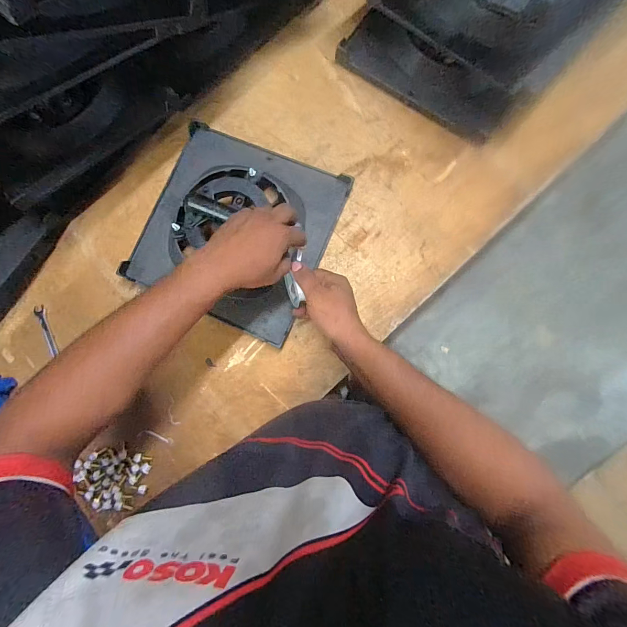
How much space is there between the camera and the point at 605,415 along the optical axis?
1.335 meters

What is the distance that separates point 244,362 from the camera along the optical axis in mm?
547

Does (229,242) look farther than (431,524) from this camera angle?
Yes

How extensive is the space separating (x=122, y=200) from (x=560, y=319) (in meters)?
1.461

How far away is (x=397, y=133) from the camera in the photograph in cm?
56.6

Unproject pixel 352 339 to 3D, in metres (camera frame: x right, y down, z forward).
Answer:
(0.044, 0.028, 0.399)

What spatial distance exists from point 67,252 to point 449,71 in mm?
695

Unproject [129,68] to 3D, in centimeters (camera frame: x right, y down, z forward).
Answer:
(-28.3, -37.8, 47.3)

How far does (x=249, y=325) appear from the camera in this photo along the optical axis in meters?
0.540

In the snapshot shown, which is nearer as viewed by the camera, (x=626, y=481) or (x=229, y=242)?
(x=229, y=242)

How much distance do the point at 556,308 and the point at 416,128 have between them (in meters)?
1.057

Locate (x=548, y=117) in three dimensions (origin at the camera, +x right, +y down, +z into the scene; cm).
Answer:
(38.8, -32.8, 57.2)

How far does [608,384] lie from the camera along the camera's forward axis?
133.0cm

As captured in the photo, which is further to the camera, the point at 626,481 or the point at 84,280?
the point at 626,481

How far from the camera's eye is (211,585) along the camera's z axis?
18.2 cm

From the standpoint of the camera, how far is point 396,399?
15.10 inches

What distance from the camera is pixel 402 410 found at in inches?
15.01

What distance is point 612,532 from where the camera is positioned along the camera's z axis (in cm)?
133.3

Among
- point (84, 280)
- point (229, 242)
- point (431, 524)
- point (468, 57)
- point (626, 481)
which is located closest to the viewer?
point (431, 524)

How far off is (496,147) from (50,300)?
799mm

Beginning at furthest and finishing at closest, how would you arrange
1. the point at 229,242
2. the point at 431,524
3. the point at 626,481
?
1. the point at 626,481
2. the point at 229,242
3. the point at 431,524

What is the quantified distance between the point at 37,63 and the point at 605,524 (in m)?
1.977

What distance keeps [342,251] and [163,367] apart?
0.347 m
